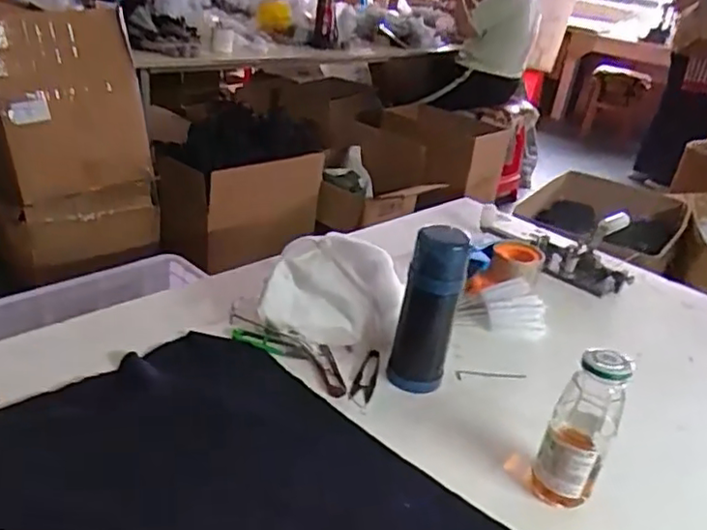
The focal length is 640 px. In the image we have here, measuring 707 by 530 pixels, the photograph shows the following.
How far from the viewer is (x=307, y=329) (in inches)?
32.15

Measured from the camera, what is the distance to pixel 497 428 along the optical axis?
727 millimetres

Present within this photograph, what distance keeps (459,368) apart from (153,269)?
79.4 cm

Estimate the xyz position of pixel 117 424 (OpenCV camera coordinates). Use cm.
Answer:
(-24.1, 16.3, 63.6)

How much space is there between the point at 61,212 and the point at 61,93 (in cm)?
36.5

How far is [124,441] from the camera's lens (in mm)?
624

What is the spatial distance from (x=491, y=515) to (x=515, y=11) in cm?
230.9

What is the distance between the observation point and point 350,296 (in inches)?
30.96

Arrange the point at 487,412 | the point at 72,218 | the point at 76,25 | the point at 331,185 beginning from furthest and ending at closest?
1. the point at 331,185
2. the point at 72,218
3. the point at 76,25
4. the point at 487,412

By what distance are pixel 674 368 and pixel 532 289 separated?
0.22 meters

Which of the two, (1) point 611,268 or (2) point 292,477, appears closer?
(2) point 292,477

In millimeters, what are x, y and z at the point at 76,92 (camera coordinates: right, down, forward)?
(-765, -475, 1755)

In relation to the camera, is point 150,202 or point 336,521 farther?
point 150,202

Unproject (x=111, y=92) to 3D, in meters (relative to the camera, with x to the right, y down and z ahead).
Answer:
(-0.700, -0.497, 1.841)

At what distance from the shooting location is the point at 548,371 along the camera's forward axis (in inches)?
32.51

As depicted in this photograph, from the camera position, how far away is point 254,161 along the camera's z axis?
2067 millimetres

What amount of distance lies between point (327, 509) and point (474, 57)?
2.49m

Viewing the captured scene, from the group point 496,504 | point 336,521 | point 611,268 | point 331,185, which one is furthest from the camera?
point 331,185

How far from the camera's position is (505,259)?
1015 millimetres

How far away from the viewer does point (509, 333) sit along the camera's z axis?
0.92 m

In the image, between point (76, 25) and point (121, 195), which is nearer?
point (76, 25)

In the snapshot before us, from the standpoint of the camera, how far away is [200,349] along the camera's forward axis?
785 mm

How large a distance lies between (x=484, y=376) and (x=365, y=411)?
18.4cm
